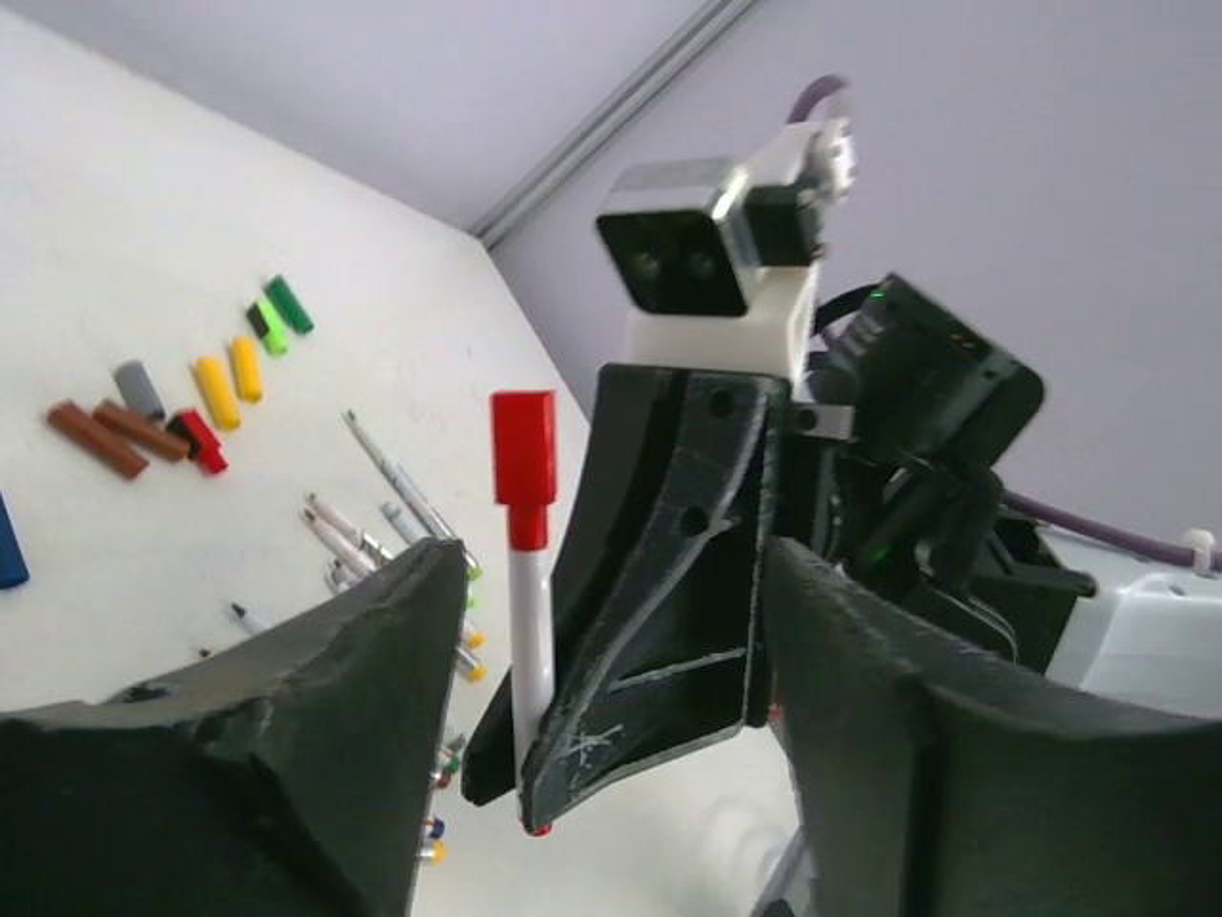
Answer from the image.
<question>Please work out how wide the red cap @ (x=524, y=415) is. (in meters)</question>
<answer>0.012 m</answer>
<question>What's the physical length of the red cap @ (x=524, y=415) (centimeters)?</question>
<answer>3.3 cm</answer>
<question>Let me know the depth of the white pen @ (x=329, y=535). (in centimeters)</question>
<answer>40.1 cm</answer>
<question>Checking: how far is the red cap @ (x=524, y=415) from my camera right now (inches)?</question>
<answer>6.0 in</answer>
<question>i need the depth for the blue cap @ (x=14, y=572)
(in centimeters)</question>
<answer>26.3 cm</answer>
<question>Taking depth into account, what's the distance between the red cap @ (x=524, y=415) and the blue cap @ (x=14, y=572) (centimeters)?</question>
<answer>23.0 cm</answer>
